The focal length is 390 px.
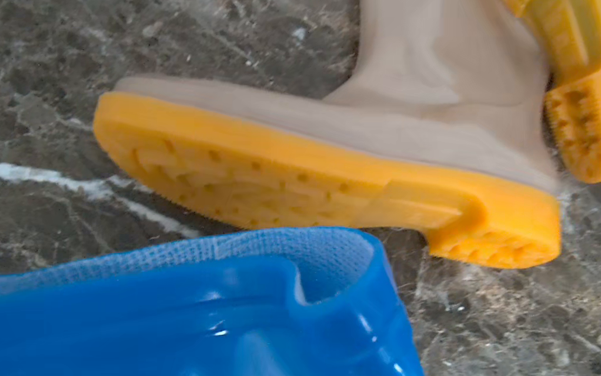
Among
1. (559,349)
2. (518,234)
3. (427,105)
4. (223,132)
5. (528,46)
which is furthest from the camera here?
(528,46)

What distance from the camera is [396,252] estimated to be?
0.776ft

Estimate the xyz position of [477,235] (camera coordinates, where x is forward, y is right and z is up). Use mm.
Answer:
(190, 92, -23)

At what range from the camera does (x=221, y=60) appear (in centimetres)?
26.1

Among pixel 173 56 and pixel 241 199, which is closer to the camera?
pixel 241 199

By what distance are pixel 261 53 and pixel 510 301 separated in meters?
0.217

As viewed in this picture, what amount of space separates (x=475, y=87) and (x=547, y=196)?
0.235 ft

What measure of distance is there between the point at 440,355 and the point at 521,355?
0.056 m

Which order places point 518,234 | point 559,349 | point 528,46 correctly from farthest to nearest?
point 528,46, point 559,349, point 518,234

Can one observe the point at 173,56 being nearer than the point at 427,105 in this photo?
No

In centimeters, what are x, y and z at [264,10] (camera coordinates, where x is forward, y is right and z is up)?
(27.1, -1.9, 10.4)

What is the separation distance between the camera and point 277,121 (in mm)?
164

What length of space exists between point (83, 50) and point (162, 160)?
113 millimetres

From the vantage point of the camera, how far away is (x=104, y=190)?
9.40 inches

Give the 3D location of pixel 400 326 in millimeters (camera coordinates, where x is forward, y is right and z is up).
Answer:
(80, 21, -28)

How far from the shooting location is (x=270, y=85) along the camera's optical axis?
259mm

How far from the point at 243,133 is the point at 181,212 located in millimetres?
94

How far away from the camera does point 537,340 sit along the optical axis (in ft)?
0.740

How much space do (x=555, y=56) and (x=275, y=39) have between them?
0.184 m

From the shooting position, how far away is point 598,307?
232mm

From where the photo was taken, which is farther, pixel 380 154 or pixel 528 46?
pixel 528 46

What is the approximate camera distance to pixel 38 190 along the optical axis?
0.238 metres

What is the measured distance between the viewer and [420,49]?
22.2 cm
